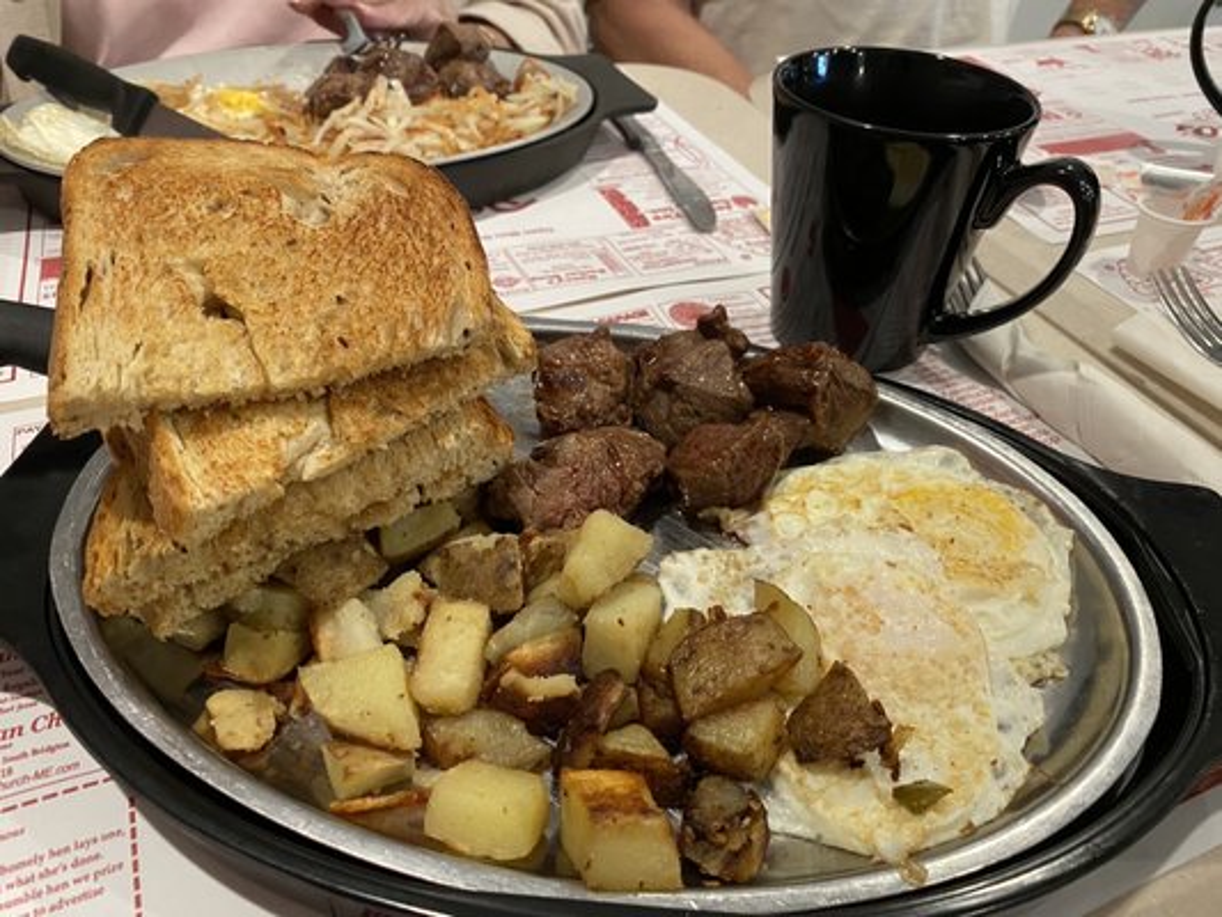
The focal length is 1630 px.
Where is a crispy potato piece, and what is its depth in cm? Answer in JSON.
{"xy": [730, 663], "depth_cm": 40.7}
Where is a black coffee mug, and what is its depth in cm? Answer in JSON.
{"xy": [899, 196], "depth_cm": 52.9}
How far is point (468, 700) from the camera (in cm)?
41.1
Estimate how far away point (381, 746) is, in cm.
40.0
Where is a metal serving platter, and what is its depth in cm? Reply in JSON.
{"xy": [794, 865], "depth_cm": 38.9}
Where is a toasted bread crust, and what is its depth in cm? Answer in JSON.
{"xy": [251, 276], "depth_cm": 43.7}
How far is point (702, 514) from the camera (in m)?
0.485
